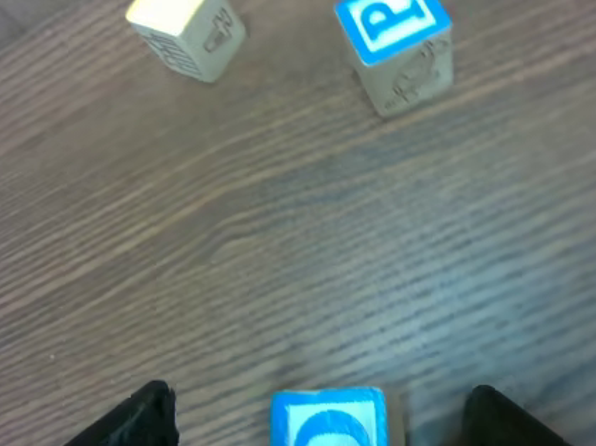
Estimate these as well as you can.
According to the camera on the gripper, do we move up or down to point at the cream cube at 188,24?
Answer:
up
How far to the left or right of where the gripper is pointing is the cream cube at 188,24? [millimetres] No need to be exact. Positive means right.
Answer:
-55
Project the fingertip-to-cream cube at 188,24 vector onto the approach axis: how long is it? [millimetres] No need to be exact.
Answer:
122
